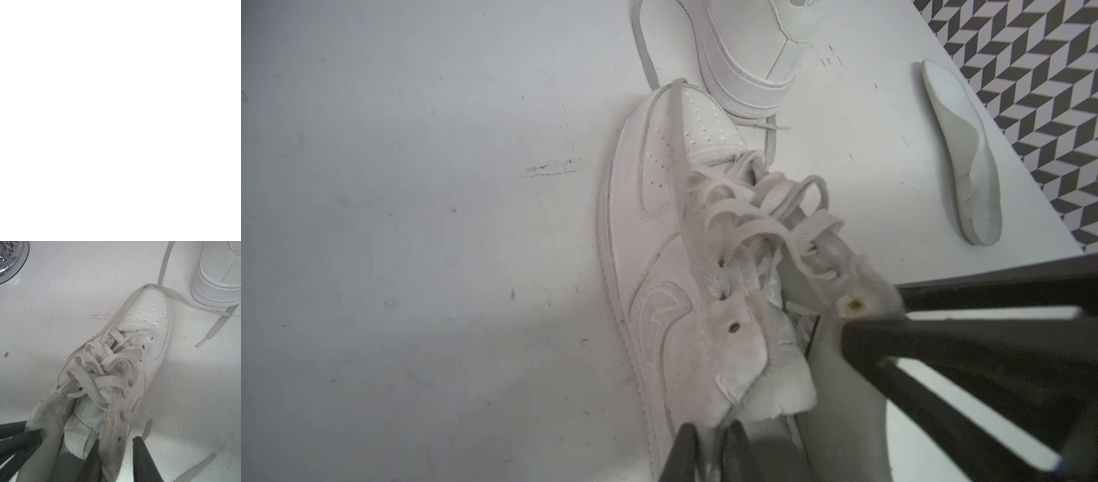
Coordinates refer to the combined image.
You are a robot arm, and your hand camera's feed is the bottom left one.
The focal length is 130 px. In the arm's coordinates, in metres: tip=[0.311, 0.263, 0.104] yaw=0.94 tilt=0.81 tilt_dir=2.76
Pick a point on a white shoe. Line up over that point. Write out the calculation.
White shoe: pixel (137, 340)
Spot straight below the gripper: (116, 444)
Error right in the image ≈ 0.019 m
Error up in the image ≈ 0.097 m
Image right, in the arm's axes = (cos(yaw), sin(yaw)) = (cos(0.94), sin(0.94)) = (0.590, 0.808)
Image up, in the arm's axes = (-sin(yaw), cos(yaw)) = (-0.808, 0.590)
Move = error right × image right + error up × image up = 0.019 × (0.590, 0.808) + 0.097 × (-0.808, 0.590) = (-0.067, 0.073) m
Goal = tip + move = (0.311, 0.263) + (-0.067, 0.073) = (0.244, 0.336) m
Length of the move = √((-0.067)² + 0.073²) = 0.099 m
Lined up before moving (within 0.02 m)? 0.099 ≥ 0.02, so no
